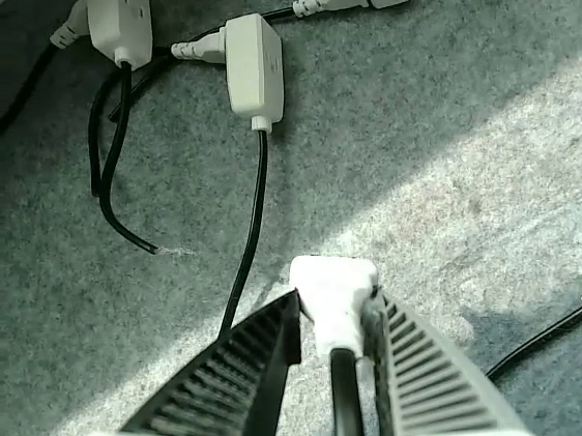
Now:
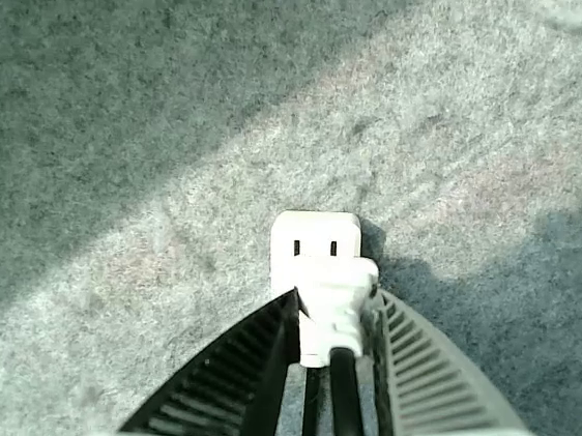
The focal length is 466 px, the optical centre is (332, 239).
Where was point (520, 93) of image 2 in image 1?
out of view
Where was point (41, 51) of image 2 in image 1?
[364, 66]
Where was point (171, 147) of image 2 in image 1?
[450, 123]
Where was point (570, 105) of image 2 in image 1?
out of view
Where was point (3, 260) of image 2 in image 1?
[323, 208]
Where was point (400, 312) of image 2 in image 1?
on the gripper
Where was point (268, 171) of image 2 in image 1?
[523, 136]
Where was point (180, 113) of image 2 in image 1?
[458, 100]
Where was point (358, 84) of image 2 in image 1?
out of view
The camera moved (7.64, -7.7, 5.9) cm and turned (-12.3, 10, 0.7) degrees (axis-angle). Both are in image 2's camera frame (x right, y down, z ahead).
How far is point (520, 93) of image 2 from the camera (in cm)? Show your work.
In image 1: out of view, so can't triangulate
Depth by eye: about 16.4 cm
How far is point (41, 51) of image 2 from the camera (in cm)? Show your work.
In image 1: (364, 66)
Lens distortion: small
With the camera's turn undone = (364, 66) rotated by (12.3, -10, -0.7) degrees = (278, -61)
Parallax in x = 278 - 41 = 237 px
Pixels from centre = 278 - 332 = -54 px
Depth = (focal length * move right - pixels from centre * move ahead) / parallax = (466 * 7.64 - (-54) * 5.9) / 237 = (3560.24 - (-318.6)) / 237 = 3878.84 / 237 = 16.4 cm
